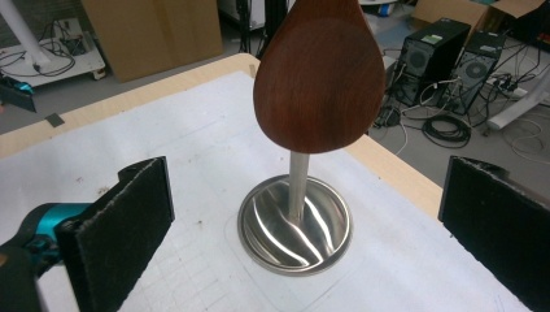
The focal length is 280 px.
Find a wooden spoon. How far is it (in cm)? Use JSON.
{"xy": [319, 78], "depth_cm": 15.5}
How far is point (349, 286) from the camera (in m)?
0.305
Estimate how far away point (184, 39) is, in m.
1.890
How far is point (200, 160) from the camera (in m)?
0.444
